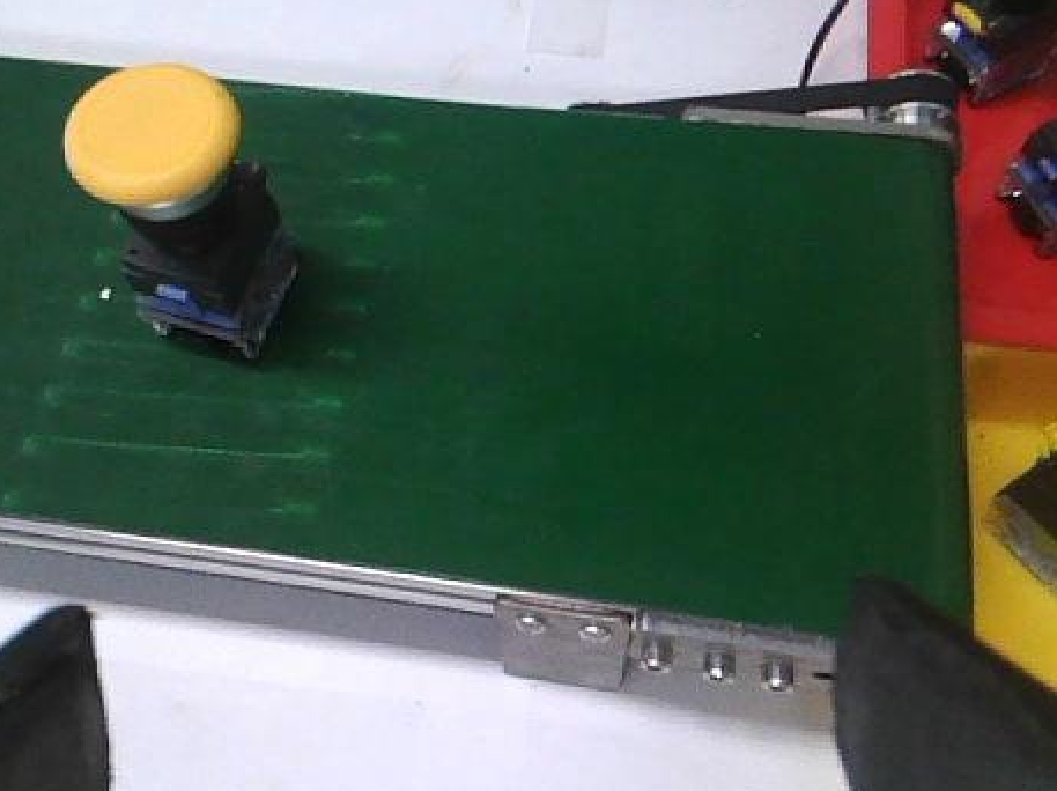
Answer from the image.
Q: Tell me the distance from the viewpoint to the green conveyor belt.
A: It's roughly 29.9 cm from the lens.
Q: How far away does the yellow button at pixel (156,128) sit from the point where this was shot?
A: 24.6 cm from the camera.
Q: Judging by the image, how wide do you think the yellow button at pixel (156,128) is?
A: Looks like 3.7 cm.
